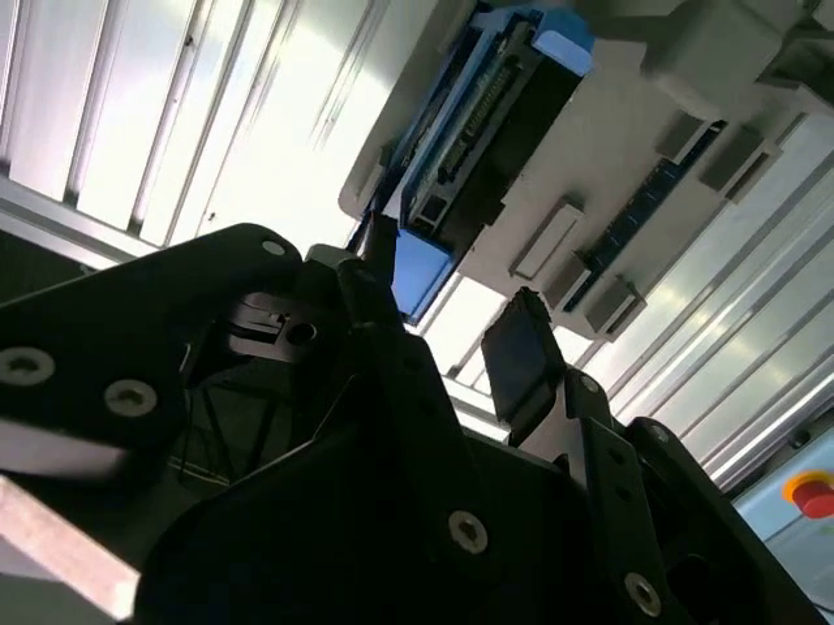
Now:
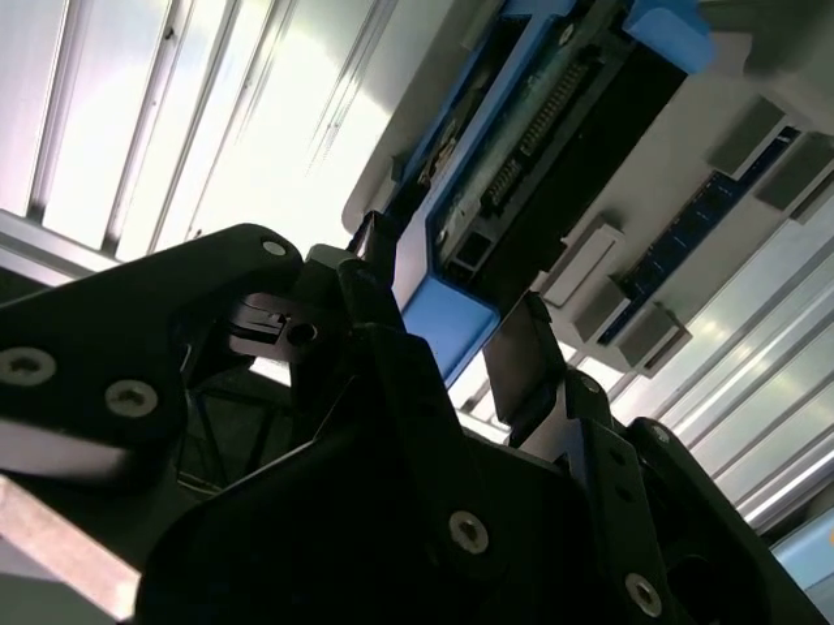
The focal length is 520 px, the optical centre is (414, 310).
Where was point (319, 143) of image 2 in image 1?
[318, 135]
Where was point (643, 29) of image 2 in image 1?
[543, 45]
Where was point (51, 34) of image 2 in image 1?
[89, 43]
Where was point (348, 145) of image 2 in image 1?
[343, 136]
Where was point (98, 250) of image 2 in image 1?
[124, 231]
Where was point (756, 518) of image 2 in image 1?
[719, 478]
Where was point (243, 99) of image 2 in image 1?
[252, 98]
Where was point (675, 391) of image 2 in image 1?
[639, 357]
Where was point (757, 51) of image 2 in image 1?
[648, 57]
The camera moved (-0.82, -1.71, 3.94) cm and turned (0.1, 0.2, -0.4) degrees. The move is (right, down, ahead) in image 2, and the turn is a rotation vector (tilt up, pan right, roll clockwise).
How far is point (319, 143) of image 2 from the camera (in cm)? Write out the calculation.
Same point in image 1: (318, 135)
Lens distortion: small
Without the rotation = (318, 135) rotated by (-0.1, -0.2, 0.4) degrees = (317, 135)
Parallax in y = 135 − 143 = -8 px, too small to triangulate
Depth by eye ≈ 25.8 cm
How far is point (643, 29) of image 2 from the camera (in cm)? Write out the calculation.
Same point in image 1: (543, 45)
Lens distortion: small
Without the rotation = (543, 45) rotated by (-0.1, -0.2, 0.4) degrees = (543, 47)
Parallax in x = 543 − 643 = -100 px
Pixels from centre = 543 − 414 = 129 px
Depth = (focal length × move right − pixels from centre × move ahead) ÷ parallax = (520 × (-0.82) − 129 × 3.94) ÷ (-100) = (-426.4 − 508.26) ÷ (-100) = -934.66 ÷ (-100) = 9.3 cm
